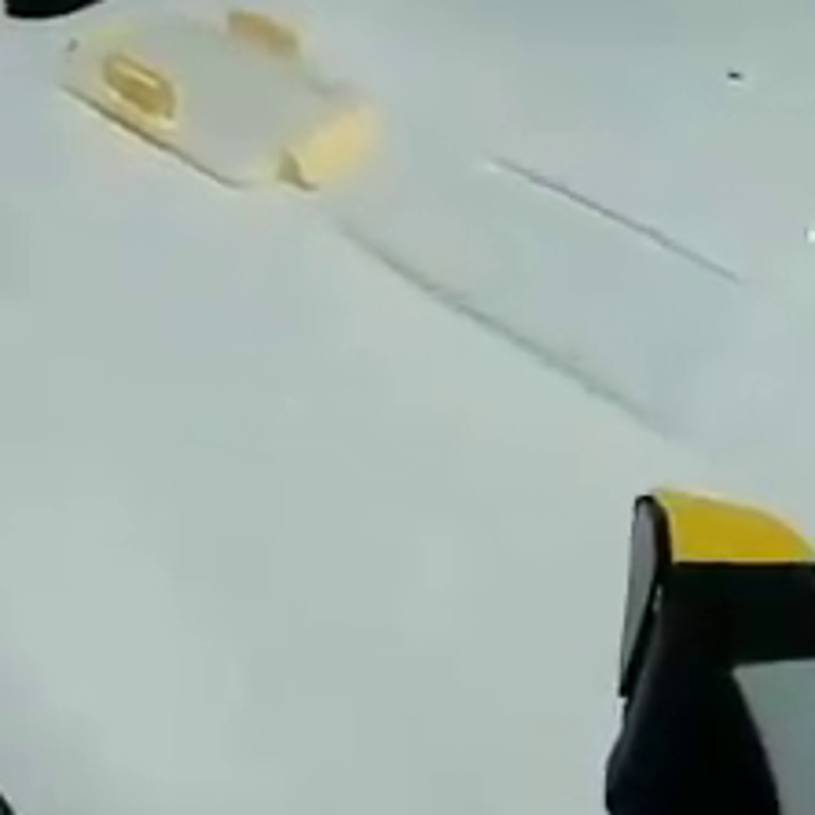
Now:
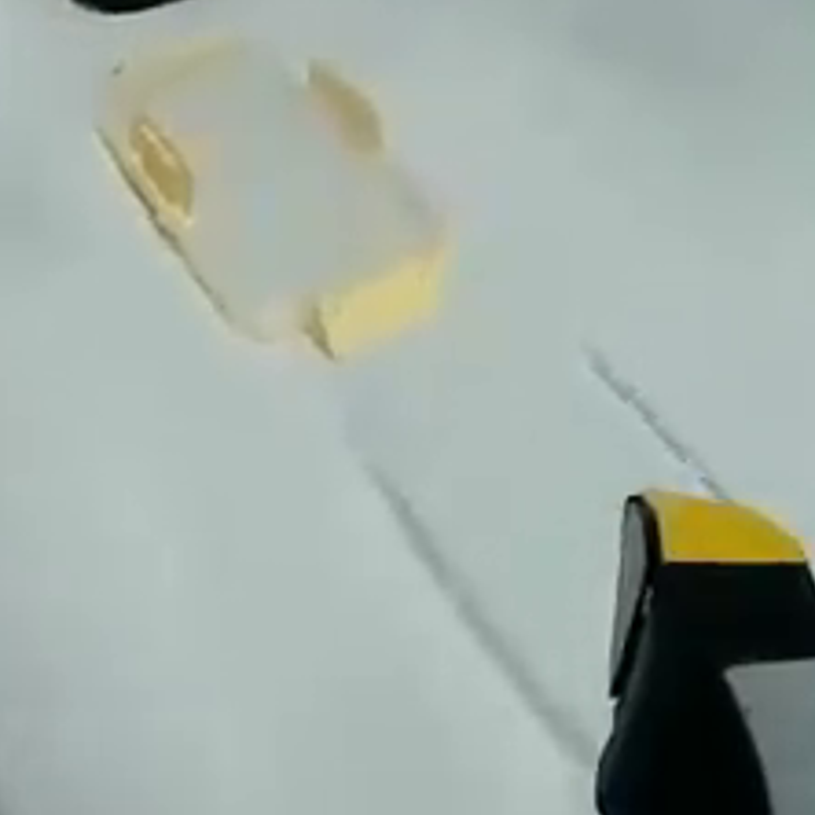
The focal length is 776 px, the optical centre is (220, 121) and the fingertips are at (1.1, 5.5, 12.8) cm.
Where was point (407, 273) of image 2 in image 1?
[350, 122]
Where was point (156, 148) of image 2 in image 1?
[134, 78]
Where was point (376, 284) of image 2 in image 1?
[328, 131]
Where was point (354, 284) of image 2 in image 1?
[312, 135]
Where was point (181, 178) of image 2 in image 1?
[162, 92]
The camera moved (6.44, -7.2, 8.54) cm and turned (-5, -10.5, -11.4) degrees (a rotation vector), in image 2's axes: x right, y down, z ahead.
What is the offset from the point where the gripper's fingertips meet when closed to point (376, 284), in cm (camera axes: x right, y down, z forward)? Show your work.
In image 1: (328, 131)
Lens distortion: small
Without the rotation = (328, 131) rotated by (5, 10.5, 11.4) degrees = (480, 99)
Shift in y = 99 − 284 = -185 px
Pixels from centre = 99 − 121 = -22 px
Depth = (focal length × move down − pixels from centre × move ahead) / shift = (776 × (-7.2) − (-22) × 8.54) / (-185) = (-5587.2 − (-187.88)) / (-185) = -5399.32 / (-185) = 29.2 cm
Right of the camera ≈ 6.0 cm
Down from the camera ≈ 6.3 cm
From the fingertips = (right, down, depth) − fingertips = (6.0, 6.3, 29.2) − (1.1, 5.5, 12.8) = (4.9, 0.8, 16.4) cm
Would closing now pinch that exact spot? no
